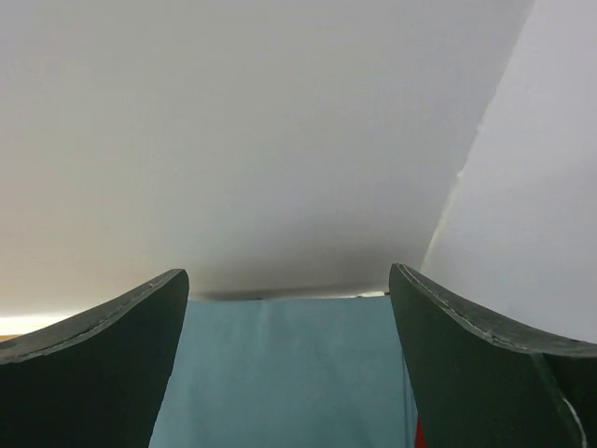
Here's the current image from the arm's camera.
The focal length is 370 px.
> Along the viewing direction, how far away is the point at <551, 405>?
Around 2.2 in.
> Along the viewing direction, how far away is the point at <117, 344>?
Around 3.6 in.
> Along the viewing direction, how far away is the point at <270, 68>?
Around 7.7 in.
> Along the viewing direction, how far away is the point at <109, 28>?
Around 6.9 in.
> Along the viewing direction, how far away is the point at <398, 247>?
Around 14.5 in.
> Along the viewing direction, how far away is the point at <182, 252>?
Around 13.9 in.
